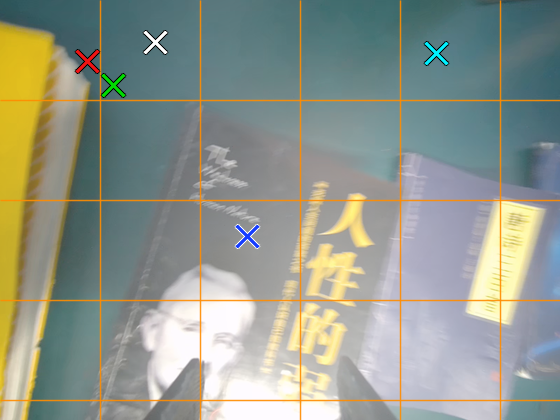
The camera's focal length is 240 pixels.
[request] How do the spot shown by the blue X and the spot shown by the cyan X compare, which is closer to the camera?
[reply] the spot shown by the blue X
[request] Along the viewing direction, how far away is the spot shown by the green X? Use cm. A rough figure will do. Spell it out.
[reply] fourteen centimetres
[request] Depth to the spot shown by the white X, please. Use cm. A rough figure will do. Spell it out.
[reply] fifteen centimetres
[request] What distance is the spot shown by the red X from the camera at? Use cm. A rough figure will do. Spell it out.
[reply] fourteen centimetres
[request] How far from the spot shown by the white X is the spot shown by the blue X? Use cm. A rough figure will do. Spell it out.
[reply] thirteen centimetres
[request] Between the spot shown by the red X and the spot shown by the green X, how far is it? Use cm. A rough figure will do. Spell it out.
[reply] two centimetres
